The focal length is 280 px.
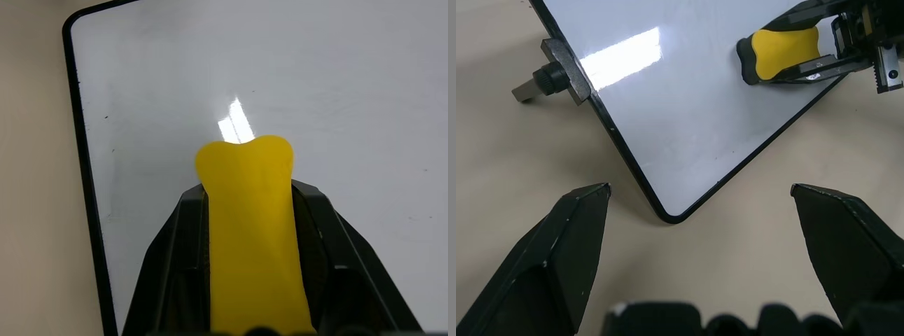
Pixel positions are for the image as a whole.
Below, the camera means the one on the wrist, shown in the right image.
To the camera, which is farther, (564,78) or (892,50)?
(892,50)

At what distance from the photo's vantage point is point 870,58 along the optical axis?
18.2cm

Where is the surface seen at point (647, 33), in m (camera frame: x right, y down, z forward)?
(-0.015, -0.065, 0.131)

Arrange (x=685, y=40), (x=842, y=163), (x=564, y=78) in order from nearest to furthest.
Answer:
(x=564, y=78) < (x=685, y=40) < (x=842, y=163)

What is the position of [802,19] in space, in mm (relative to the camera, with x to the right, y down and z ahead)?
(80, -97, 177)

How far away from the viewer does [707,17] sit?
0.153 meters

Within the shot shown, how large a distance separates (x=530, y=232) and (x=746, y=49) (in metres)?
0.157

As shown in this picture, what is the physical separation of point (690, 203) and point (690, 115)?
1.77 inches

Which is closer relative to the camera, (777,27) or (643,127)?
(643,127)

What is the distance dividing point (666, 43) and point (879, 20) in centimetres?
13.8

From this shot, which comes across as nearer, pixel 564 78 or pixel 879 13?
pixel 564 78

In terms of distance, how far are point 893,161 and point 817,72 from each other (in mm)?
97

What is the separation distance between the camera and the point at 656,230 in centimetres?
14.2

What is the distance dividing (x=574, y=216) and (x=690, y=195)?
0.076 meters

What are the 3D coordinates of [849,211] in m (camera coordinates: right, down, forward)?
(0.044, 0.011, 0.071)

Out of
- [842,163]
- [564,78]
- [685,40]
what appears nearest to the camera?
[564,78]

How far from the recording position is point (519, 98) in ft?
0.525

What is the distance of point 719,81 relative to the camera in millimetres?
156

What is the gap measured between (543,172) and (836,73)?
19.3cm

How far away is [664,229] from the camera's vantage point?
143mm

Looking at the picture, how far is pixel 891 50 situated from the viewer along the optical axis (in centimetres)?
17.4

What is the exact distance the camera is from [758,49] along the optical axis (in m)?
0.171

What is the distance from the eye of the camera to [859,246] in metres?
0.067
